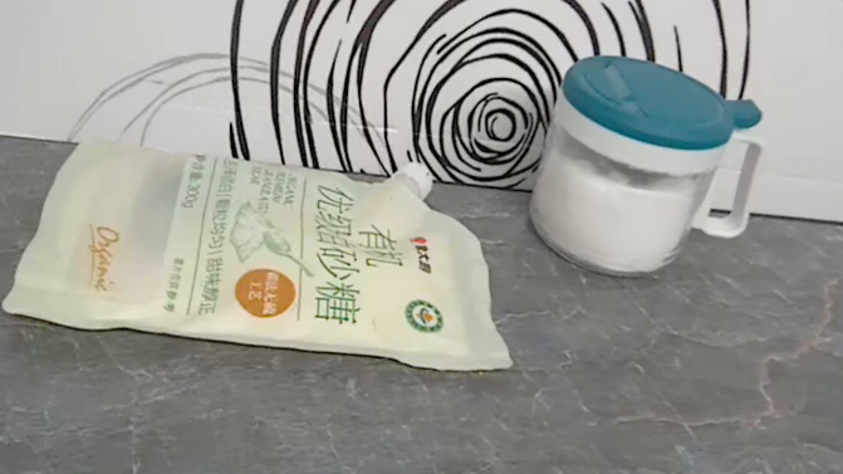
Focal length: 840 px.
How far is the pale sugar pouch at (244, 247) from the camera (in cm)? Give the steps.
Real size ≈ 20.3 cm
Edge pixels: (39, 224), (486, 276)
Size in pixels = sqrt((486 - 39)^2 + (276 - 224)^2) = 450 px
Depth = focal length * real size / size in pixels = 840 * 20.3 / 450 = 37.9 cm
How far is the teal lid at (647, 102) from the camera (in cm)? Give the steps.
Real size ≈ 8.6 cm
Edge pixels: (564, 78), (738, 129)
Size in pixels = sqrt((738 - 564)^2 + (129 - 78)^2) = 181 px
Depth = focal length * real size / size in pixels = 840 * 8.6 / 181 = 39.9 cm
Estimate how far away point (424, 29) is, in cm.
49.3
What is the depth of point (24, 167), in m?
0.427
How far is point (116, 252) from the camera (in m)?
0.363
